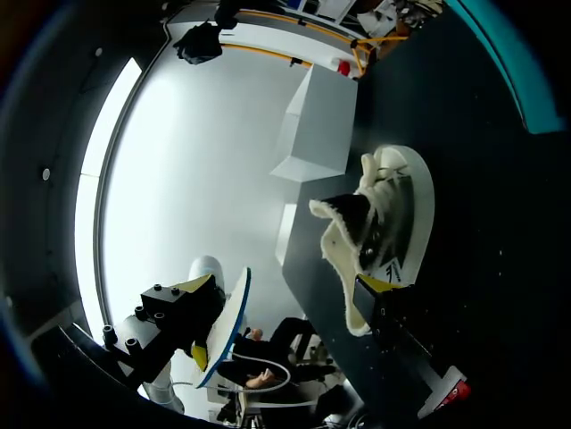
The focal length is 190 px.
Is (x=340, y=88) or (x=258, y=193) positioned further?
(x=258, y=193)

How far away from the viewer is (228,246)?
61.22 inches

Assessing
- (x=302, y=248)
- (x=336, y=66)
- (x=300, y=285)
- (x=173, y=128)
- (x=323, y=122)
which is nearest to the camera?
(x=323, y=122)

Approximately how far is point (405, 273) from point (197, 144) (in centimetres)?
170.6

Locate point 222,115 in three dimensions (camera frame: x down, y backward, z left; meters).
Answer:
(-0.872, -1.473, 0.579)

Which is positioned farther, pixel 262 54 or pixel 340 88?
pixel 262 54

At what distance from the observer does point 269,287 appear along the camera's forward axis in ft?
5.39

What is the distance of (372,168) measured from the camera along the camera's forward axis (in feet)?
0.68

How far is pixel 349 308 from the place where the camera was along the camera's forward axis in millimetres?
225

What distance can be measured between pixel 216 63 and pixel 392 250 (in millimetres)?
2182

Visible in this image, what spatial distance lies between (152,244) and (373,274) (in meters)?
1.84

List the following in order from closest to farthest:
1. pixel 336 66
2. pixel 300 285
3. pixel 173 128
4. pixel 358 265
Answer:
pixel 358 265, pixel 300 285, pixel 173 128, pixel 336 66

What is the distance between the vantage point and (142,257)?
1.39 m

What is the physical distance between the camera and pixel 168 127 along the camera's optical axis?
4.505 feet

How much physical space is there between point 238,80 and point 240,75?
0.07 m

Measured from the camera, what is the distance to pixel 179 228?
4.795ft

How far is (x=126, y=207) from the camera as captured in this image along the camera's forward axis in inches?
52.35

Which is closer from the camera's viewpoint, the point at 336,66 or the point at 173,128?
the point at 173,128

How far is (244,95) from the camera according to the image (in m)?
1.50

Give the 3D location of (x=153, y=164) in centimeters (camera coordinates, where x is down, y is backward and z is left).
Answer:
(-44.5, -136.9, 122.3)

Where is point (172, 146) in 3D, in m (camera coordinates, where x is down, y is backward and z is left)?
(-0.598, -1.399, 1.027)

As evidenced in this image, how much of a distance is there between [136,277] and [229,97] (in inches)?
78.43

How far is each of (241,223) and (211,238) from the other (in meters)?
0.30
